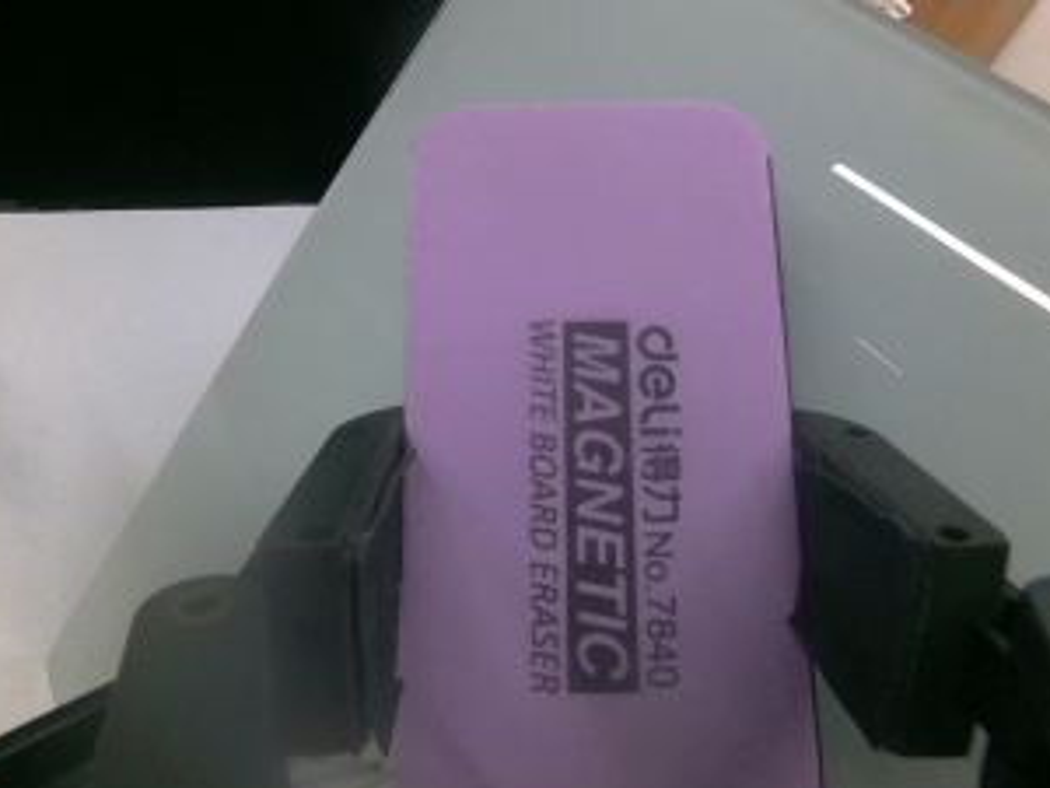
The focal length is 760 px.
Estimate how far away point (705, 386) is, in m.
0.090
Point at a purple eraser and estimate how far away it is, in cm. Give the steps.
Location: (607, 674)
Edge pixels: (411, 472), (789, 472)
Apparent size = 789 − 411 = 378 px
Real size ≈ 4.5 cm
Depth = focal length × real size ÷ apparent size = 760 × 4.5 ÷ 378 = 9.0 cm
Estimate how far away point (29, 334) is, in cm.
37.6
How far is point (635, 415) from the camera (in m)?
0.090
